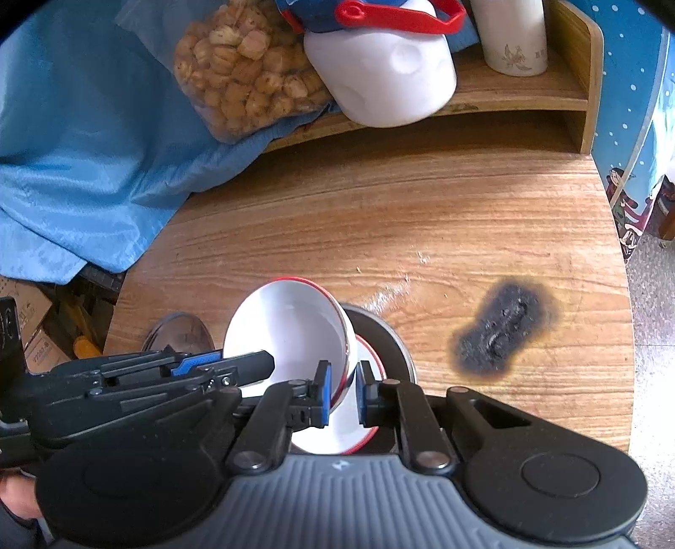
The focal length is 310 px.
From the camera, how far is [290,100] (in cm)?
27.0

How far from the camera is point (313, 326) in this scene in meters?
0.17

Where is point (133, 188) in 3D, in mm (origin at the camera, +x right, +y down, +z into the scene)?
(-364, -184, 448)

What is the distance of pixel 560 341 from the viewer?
0.18 metres

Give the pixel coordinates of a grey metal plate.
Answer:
(385,333)

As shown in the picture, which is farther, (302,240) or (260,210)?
(260,210)

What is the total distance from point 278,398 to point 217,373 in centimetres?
9.0

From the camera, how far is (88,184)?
37.5 cm

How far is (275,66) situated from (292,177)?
155 mm

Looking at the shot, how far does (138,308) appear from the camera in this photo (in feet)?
1.42

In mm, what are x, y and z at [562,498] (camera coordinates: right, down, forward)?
(40, 37, 37)

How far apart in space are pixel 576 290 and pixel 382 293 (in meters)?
0.16

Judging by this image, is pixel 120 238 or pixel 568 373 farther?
pixel 120 238

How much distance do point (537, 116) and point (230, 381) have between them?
38.0 cm

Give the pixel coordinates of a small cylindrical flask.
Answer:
[513, 36]

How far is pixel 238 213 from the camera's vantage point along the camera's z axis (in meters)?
0.40

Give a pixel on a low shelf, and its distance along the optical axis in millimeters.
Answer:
(506, 91), 202 millimeters

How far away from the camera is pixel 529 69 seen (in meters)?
0.19

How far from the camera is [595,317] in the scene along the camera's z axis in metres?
0.18

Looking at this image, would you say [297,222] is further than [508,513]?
Yes
